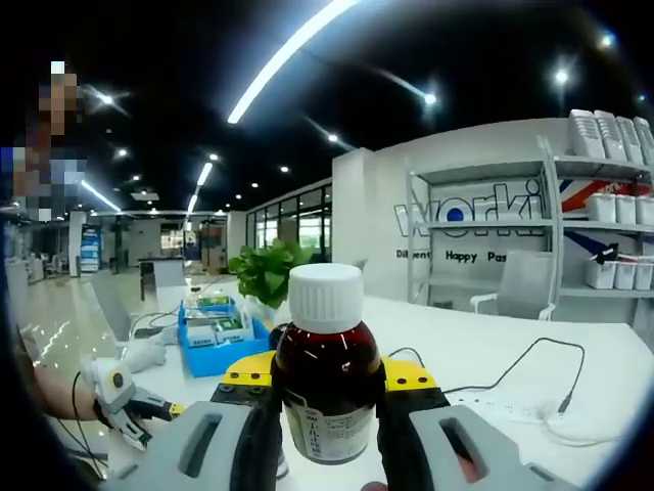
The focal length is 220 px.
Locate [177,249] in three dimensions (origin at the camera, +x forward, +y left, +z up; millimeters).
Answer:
(5255, 4792, 99)

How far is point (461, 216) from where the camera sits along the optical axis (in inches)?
87.01

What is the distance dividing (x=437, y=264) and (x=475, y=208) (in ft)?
2.751

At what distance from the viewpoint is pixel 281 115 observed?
2467 mm

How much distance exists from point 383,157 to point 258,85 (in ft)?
6.999

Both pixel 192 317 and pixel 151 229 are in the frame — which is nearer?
pixel 192 317

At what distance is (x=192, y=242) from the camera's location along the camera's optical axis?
5.497 m

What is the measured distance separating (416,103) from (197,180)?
5.027 m

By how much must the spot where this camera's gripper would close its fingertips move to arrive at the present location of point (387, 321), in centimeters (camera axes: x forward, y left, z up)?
(65.7, -18.8, -21.1)

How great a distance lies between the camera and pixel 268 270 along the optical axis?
2.434 ft

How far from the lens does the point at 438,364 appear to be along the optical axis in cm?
44.0

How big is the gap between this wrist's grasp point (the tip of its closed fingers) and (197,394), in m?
0.414

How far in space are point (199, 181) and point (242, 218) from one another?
2.416 meters

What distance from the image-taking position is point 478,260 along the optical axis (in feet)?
6.782

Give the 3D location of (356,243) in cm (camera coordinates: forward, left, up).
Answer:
(321.2, -30.0, 12.4)

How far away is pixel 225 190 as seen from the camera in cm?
543.9

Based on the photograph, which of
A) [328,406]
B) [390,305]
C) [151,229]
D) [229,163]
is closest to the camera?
[328,406]

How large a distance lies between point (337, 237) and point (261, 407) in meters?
3.467

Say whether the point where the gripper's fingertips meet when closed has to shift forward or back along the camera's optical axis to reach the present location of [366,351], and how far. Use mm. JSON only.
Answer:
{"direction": "back", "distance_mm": 45}

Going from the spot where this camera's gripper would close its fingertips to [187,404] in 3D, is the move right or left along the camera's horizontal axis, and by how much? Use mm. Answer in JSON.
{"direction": "left", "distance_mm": 296}

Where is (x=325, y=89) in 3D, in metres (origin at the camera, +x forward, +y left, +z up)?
(1.976, 0.121, 1.878)

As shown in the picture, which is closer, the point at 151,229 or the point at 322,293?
the point at 322,293

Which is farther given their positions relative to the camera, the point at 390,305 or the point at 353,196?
the point at 353,196

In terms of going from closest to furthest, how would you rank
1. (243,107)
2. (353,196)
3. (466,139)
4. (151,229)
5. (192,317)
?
(192,317)
(243,107)
(466,139)
(353,196)
(151,229)

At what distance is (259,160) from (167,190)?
349.8cm

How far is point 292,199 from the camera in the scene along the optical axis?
566.9 cm

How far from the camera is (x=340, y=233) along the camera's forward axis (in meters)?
3.447
